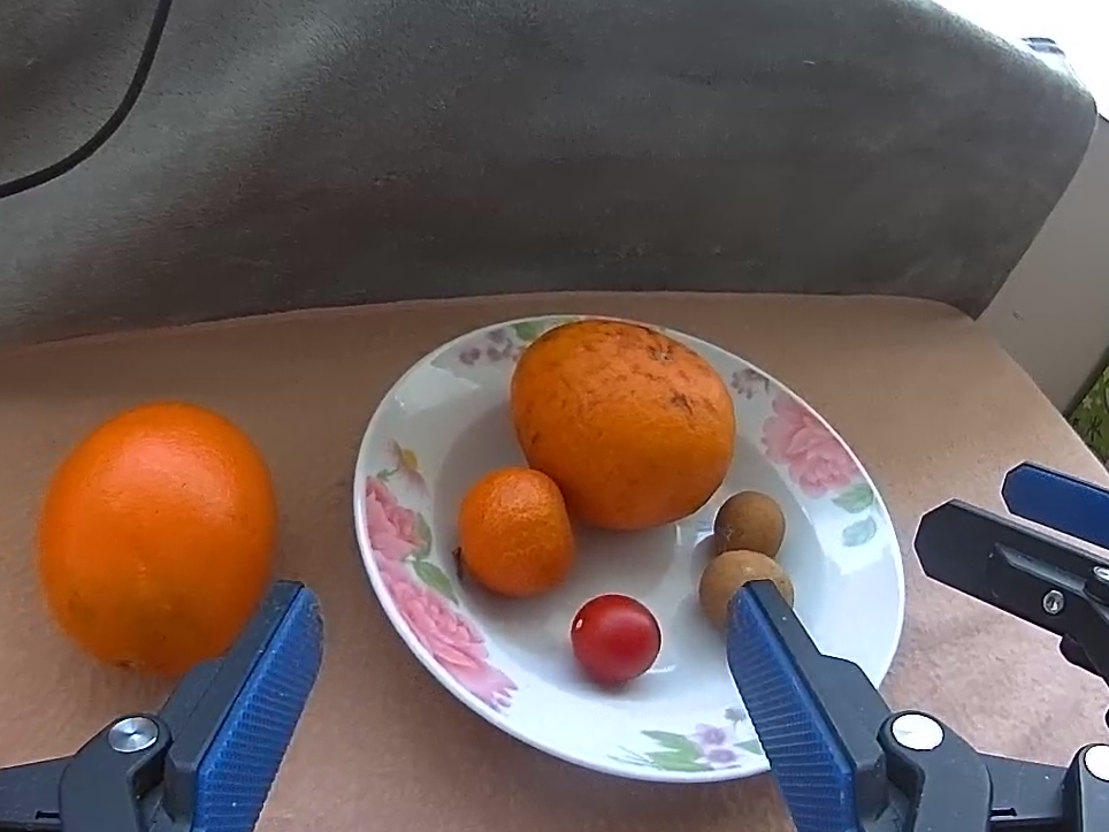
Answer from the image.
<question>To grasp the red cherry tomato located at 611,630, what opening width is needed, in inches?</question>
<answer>0.9 inches</answer>
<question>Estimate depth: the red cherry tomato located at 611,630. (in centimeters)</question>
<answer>18.6 centimeters</answer>
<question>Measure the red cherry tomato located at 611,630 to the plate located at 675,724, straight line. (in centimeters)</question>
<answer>3.2 centimeters</answer>
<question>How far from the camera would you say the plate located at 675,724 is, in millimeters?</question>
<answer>171 millimeters</answer>
